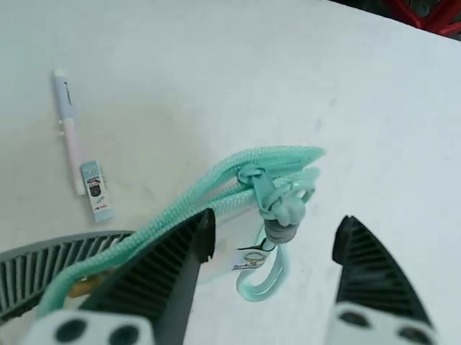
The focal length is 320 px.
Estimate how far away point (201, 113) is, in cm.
33.3
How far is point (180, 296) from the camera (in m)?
0.098
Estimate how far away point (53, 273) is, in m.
0.139
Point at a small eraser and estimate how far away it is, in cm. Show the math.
Location: (103, 211)
Opposite edges: (88, 161), (106, 221)
Size in pixels = √((106 - 88)² + (221 - 161)²) = 63 px
Real size ≈ 6.1 cm
Depth = focal length · real size / size in pixels = 320 · 6.1 / 63 = 31.0 cm
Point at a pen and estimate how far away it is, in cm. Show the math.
Location: (61, 84)
Opposite edges: (58, 68), (82, 195)
Size in pixels = √((82 - 58)² + (195 - 68)²) = 129 px
Real size ≈ 13.4 cm
Depth = focal length · real size / size in pixels = 320 · 13.4 / 129 = 33.2 cm
